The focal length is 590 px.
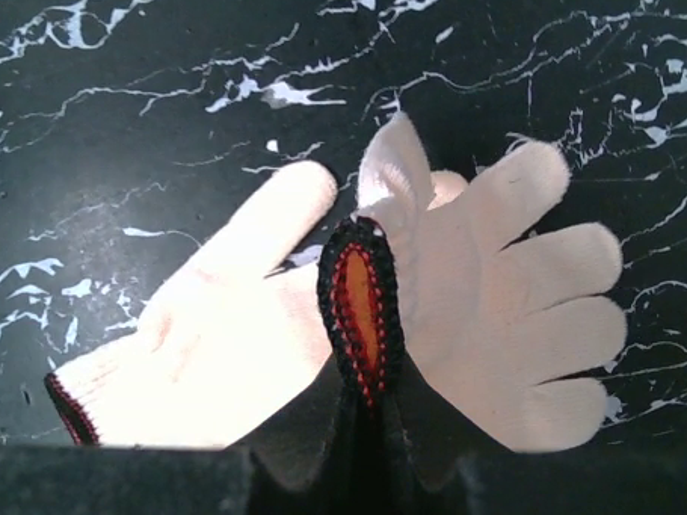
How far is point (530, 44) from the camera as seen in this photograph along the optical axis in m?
0.272

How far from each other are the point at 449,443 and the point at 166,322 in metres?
0.209

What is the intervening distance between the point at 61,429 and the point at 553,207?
0.245 metres

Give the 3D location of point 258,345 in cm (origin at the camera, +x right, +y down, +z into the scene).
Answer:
(-3.6, 3.8, 26.0)

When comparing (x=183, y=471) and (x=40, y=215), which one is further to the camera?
(x=40, y=215)

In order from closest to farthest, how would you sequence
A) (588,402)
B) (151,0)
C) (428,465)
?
(428,465)
(588,402)
(151,0)

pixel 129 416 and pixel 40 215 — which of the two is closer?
pixel 129 416

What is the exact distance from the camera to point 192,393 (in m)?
0.261

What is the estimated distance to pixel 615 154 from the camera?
0.864ft

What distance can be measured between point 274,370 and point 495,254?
107 millimetres

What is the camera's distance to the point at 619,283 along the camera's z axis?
25.7cm

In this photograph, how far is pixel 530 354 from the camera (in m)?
0.242

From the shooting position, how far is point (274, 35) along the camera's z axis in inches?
11.20

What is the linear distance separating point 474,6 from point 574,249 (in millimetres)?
124

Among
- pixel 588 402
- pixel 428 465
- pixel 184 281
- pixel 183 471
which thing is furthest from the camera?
pixel 184 281

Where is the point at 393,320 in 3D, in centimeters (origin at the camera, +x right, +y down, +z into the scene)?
(0.9, 1.2, 10.7)

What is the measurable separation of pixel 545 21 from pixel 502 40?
0.022 metres

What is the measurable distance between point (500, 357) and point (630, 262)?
7.7 centimetres

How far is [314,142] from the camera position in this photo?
277 millimetres

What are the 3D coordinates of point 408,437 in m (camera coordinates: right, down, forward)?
(0.009, 0.025, 0.080)

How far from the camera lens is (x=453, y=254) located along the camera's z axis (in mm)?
232

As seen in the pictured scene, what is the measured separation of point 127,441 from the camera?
26.2 centimetres

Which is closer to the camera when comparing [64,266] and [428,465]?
[428,465]
